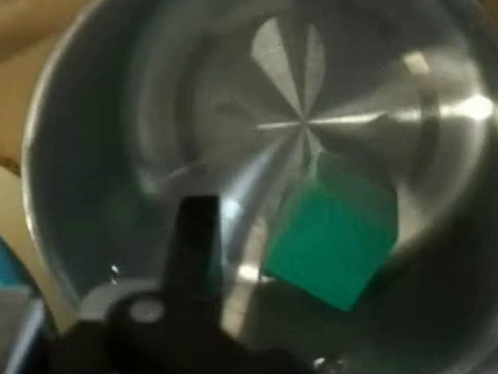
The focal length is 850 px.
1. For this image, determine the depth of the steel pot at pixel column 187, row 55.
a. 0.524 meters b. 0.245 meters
b
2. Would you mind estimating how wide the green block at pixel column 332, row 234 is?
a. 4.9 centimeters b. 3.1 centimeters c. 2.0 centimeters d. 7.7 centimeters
b
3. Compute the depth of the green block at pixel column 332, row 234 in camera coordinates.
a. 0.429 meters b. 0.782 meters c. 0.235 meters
c
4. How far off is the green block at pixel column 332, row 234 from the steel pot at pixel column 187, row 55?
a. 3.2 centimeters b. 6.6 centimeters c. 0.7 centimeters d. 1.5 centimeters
b
